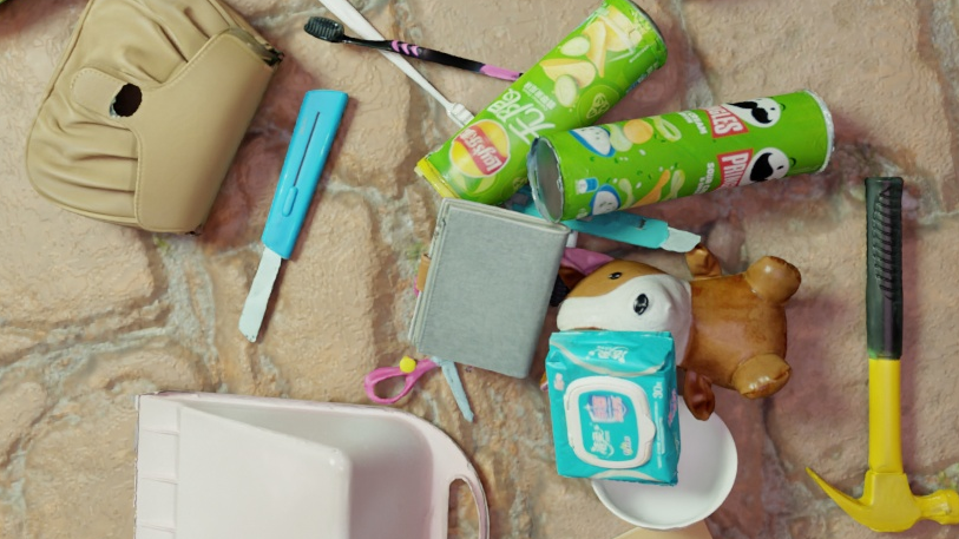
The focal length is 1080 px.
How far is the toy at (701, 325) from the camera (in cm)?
86.0
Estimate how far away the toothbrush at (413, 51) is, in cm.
87.8
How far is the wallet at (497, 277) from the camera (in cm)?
84.9
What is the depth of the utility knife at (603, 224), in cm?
86.9
